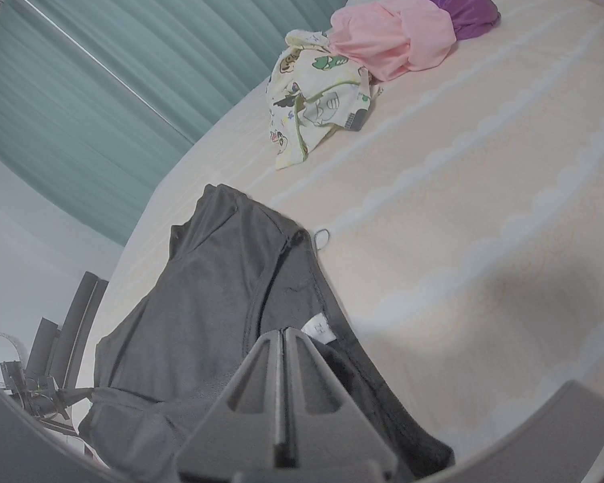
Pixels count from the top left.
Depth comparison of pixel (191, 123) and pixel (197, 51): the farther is pixel (191, 123).
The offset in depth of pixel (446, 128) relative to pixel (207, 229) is -132 mm.
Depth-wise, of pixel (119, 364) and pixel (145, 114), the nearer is pixel (119, 364).
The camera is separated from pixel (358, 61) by 218 mm.
